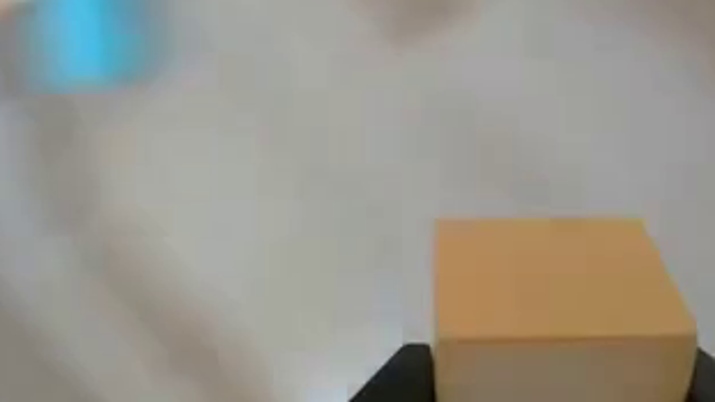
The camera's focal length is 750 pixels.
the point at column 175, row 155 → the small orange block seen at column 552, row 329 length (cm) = 21
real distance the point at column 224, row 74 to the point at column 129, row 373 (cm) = 14
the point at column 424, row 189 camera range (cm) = 22
